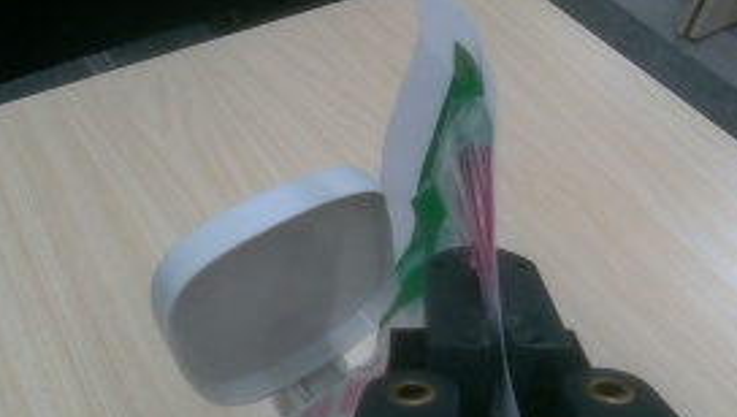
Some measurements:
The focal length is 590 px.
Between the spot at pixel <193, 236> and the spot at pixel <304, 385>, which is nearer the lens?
The spot at pixel <193, 236>
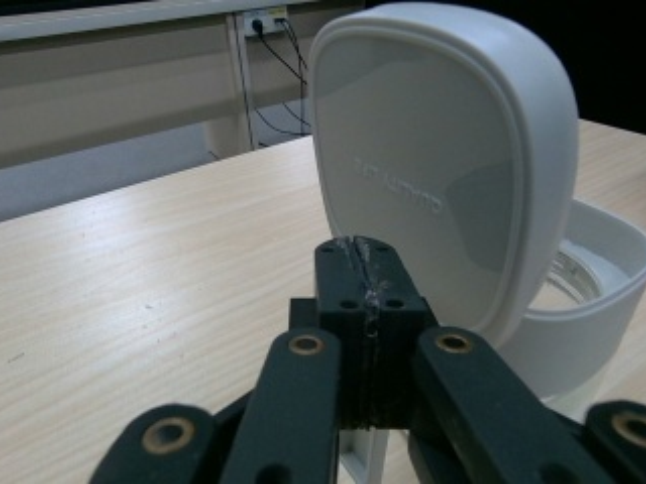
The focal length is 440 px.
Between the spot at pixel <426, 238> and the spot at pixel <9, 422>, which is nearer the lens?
The spot at pixel <426, 238>
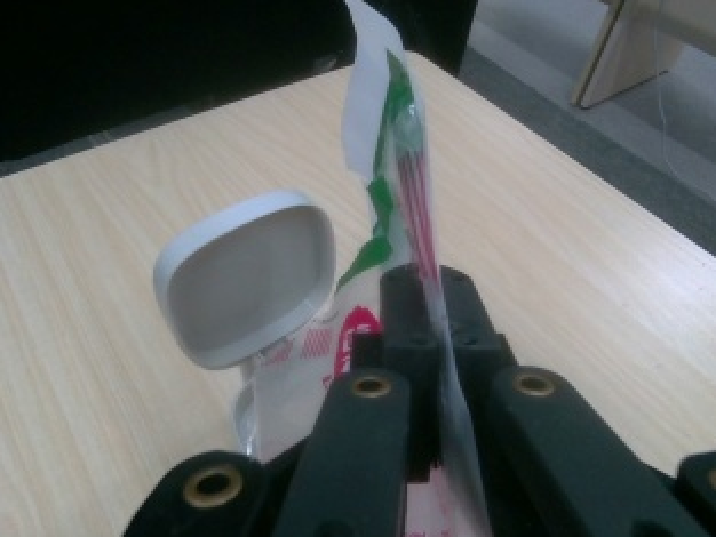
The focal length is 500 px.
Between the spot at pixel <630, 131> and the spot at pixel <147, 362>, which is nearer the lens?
The spot at pixel <147, 362>
